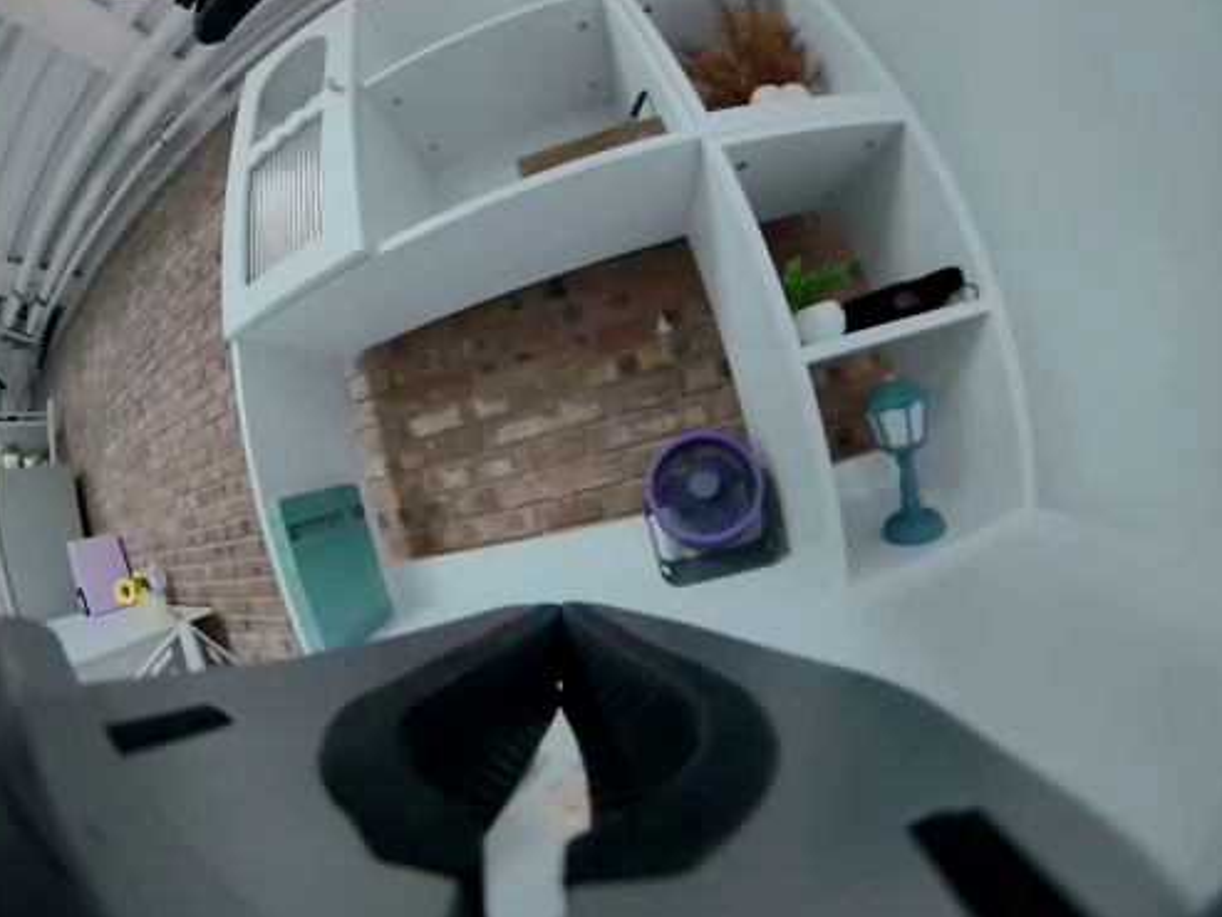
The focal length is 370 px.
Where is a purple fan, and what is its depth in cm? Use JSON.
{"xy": [707, 487], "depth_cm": 45.8}
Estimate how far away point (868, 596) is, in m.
0.29
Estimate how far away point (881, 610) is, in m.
0.26
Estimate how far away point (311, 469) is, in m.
0.55
